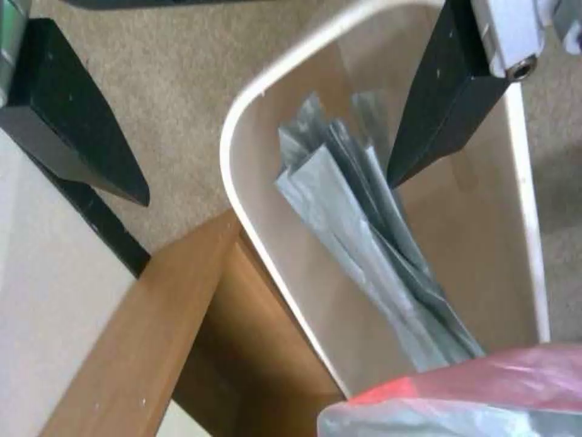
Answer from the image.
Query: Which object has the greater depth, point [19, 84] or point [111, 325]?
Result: Point [111, 325]
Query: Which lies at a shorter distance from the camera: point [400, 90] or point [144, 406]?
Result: Point [144, 406]
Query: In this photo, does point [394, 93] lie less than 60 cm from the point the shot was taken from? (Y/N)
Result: Y
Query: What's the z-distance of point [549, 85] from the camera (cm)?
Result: 34.5 cm
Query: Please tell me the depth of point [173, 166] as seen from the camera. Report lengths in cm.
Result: 56.1 cm
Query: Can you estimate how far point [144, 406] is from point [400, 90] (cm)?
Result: 44.5 cm
